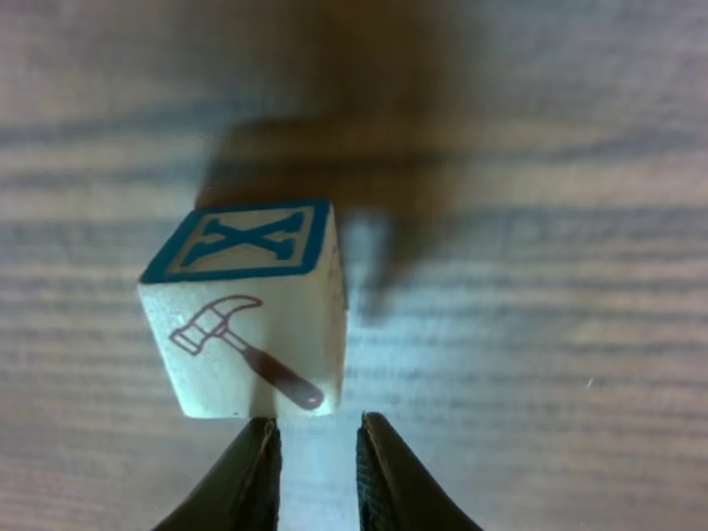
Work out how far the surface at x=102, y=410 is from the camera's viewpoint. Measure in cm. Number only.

13.2

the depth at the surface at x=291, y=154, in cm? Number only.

9.2

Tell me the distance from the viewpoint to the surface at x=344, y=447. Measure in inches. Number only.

5.3

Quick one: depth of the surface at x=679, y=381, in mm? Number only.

117

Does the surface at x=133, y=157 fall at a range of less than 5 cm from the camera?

nope

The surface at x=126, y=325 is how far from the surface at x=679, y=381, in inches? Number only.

5.2

